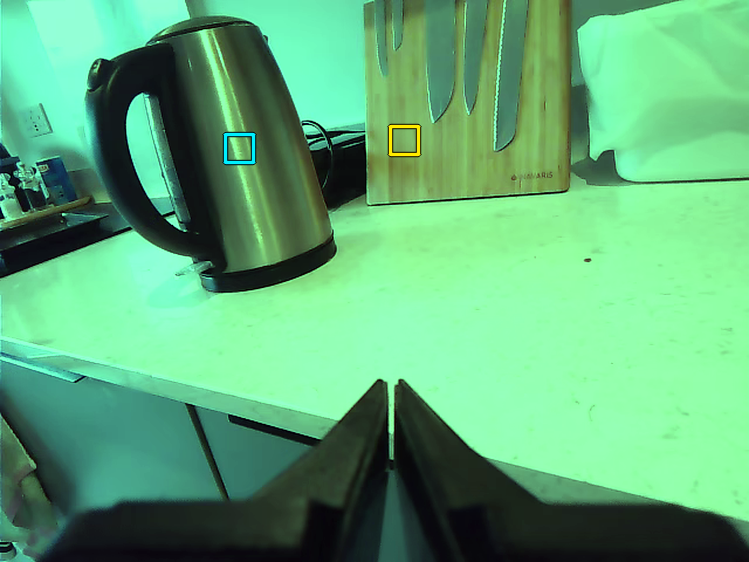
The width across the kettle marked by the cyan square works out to 19.1 cm.
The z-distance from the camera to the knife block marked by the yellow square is 73.7 cm.
